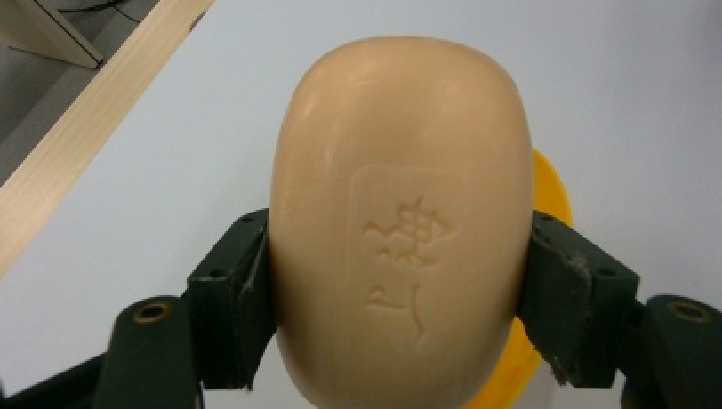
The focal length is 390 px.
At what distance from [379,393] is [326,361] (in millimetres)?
13

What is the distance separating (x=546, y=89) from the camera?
0.25 meters

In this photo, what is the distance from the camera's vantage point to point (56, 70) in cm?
161.5

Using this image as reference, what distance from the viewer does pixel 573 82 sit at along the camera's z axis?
9.65 inches

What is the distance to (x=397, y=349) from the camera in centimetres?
7.9

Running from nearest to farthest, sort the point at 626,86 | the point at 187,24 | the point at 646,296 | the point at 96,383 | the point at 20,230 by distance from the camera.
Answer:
1. the point at 96,383
2. the point at 646,296
3. the point at 626,86
4. the point at 20,230
5. the point at 187,24

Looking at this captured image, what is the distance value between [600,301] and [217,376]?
7.1 cm

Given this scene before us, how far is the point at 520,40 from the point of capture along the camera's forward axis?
269 mm

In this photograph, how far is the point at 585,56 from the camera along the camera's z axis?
9.97 inches

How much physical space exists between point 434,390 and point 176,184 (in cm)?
23.4

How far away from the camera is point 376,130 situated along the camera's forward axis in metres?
0.07

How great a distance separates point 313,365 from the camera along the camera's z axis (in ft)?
0.28

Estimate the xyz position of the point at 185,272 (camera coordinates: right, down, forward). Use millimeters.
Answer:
(-104, 41, 228)

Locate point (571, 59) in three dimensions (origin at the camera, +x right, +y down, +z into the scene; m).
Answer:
(0.139, -0.096, 0.254)

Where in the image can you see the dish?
(552, 192)

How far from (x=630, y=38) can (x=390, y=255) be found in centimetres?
27.5

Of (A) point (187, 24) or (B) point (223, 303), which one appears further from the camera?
(A) point (187, 24)

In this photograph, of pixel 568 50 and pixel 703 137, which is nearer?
pixel 703 137
